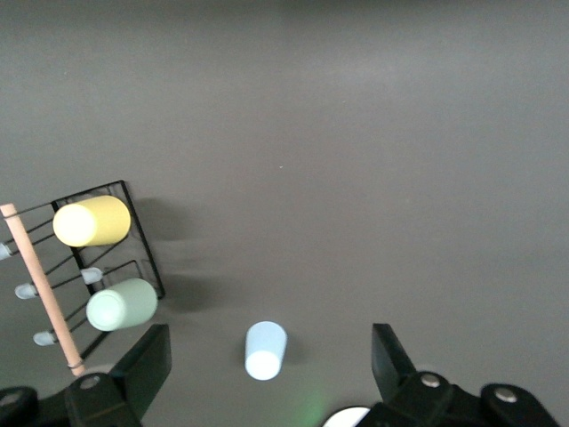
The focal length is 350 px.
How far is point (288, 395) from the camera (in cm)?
69.6
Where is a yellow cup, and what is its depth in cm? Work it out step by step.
Pixel: (95, 221)
Edge pixels: (53, 225), (129, 217)
Size in pixels = √((129 − 53)² + (225 − 217)²) = 76 px
Actual size ≈ 10.5 cm
Distance = focal length × actual size ÷ size in pixels = 350 × 10.5 ÷ 76 = 48.4 cm
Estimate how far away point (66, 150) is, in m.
0.580
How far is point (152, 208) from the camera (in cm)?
60.4
